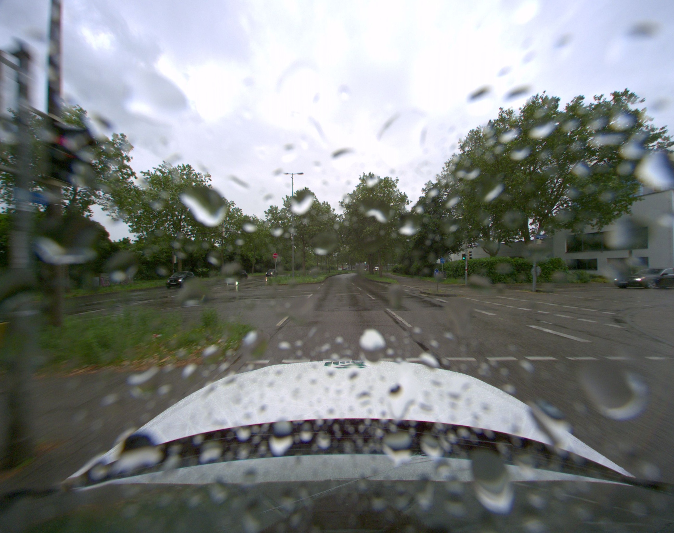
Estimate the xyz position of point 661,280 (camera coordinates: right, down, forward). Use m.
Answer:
(21.14, 1.02, 16.67)

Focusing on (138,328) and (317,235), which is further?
(317,235)

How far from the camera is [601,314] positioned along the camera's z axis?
828 cm

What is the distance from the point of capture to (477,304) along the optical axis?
10.7 metres

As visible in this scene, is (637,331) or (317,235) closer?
(637,331)

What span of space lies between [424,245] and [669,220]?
24857 millimetres

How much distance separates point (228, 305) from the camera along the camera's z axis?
11.5 metres

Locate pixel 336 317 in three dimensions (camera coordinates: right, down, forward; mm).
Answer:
(-164, 1588, 7779)

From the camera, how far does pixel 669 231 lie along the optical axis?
1050 inches

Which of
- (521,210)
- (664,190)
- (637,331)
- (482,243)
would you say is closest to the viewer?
(637,331)

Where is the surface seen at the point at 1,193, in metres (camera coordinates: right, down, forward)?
(-19.39, -4.03, 14.36)

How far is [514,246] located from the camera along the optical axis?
143ft

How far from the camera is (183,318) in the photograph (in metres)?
6.36

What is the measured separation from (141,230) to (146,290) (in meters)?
7.33

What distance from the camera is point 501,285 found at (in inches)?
873

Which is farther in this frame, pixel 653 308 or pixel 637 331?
pixel 653 308

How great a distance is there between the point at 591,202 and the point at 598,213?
3.50 ft

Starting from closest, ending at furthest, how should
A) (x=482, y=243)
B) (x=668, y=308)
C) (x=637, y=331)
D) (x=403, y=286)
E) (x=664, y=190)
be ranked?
(x=637, y=331) → (x=668, y=308) → (x=403, y=286) → (x=664, y=190) → (x=482, y=243)

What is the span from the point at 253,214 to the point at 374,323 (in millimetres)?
51428

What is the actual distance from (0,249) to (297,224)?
24.0 meters

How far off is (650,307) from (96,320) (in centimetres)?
1776

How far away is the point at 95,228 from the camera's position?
23.6 metres

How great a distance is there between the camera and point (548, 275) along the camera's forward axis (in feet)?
77.4
